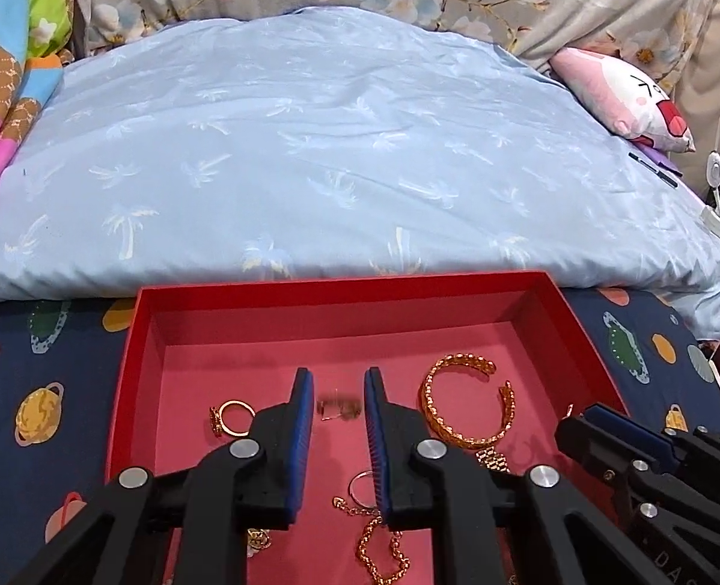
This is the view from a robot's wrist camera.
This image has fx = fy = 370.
I'd like the distance from the camera to the spot at pixel <524, 366>.
[A] 11.0 centimetres [B] 2.6 centimetres [C] 5.4 centimetres [D] 22.5 centimetres
[D] 22.5 centimetres
From the viewpoint of this shot, is the spot at pixel <47, 430> under 30 centimetres away?
[A] Yes [B] No
[A] Yes
What distance is the spot at pixel <632, 329> from the camera at?
[A] 52.3 centimetres [B] 101.7 centimetres [C] 197.7 centimetres [D] 26.9 centimetres
[D] 26.9 centimetres
